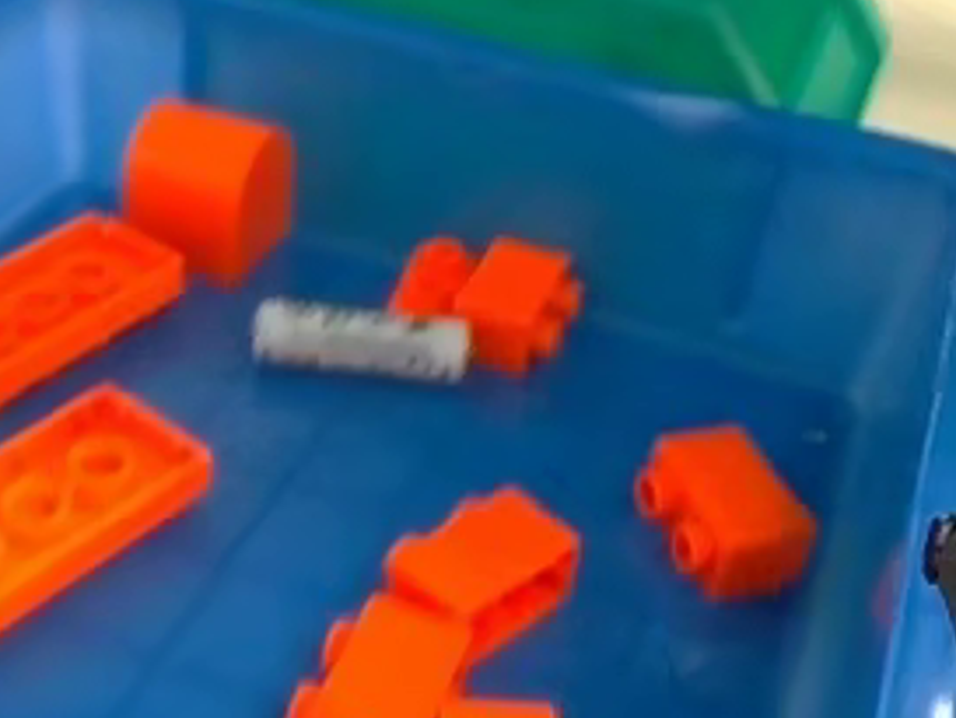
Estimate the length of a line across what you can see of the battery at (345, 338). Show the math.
True size: about 4.6 cm
Edges: (252, 329), (468, 352)
Size in pixels = sqrt((468 - 252)^2 + (352 - 329)^2) = 217 px
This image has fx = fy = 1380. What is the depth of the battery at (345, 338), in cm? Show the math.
Distance from the camera = focal length * true size / size in pixels = 1380 * 4.6 / 217 = 29.3 cm
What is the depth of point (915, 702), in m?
0.170
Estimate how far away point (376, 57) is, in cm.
31.4
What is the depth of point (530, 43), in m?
0.314
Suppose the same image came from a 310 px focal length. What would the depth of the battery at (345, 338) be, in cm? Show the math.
Distance from the camera = focal length * true size / size in pixels = 310 * 4.6 / 217 = 6.6 cm
